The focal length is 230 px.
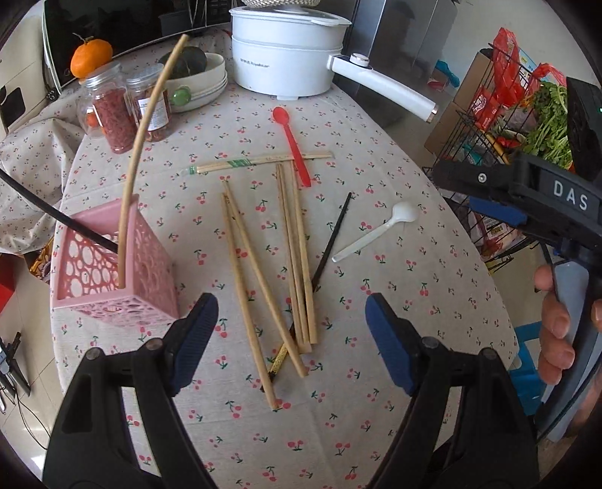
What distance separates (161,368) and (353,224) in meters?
0.246

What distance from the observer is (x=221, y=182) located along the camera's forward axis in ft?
0.907

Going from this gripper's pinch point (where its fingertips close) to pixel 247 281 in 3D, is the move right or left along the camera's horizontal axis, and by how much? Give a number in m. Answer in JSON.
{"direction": "left", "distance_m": 0.042}

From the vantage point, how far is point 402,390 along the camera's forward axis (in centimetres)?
17.3

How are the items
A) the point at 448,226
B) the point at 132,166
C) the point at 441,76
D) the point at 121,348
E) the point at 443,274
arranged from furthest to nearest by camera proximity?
1. the point at 441,76
2. the point at 448,226
3. the point at 443,274
4. the point at 121,348
5. the point at 132,166

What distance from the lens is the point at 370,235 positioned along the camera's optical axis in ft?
0.852

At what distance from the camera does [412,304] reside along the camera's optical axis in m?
0.222

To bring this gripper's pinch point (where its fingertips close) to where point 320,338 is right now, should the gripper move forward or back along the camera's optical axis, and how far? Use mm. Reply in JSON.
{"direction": "forward", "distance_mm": 68}

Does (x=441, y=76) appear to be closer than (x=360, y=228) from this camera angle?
No

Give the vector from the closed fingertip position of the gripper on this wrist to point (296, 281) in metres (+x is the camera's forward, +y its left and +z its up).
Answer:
(0.084, -0.005, -0.008)

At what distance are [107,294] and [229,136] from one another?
0.947 feet

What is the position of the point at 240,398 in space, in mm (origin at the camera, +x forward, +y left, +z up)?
(162, 44, -140)

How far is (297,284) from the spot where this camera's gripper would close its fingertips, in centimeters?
8.4

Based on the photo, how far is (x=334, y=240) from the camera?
0.251 m

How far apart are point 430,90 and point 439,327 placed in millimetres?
2406

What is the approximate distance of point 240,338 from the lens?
190 mm

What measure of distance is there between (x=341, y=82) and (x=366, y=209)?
429 mm

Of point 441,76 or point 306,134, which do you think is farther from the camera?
point 441,76

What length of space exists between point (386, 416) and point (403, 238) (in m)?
0.208

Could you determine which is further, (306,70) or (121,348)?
(306,70)

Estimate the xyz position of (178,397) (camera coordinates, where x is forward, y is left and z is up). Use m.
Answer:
(0.152, 0.100, -0.144)

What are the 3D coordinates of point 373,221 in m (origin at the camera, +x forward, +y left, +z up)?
(0.274, -0.102, 0.018)

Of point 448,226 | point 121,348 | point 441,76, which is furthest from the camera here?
point 441,76

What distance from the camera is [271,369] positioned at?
0.575ft

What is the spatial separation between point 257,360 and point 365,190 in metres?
0.245

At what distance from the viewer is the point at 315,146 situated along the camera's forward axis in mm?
332

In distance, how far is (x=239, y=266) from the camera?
0.225 metres
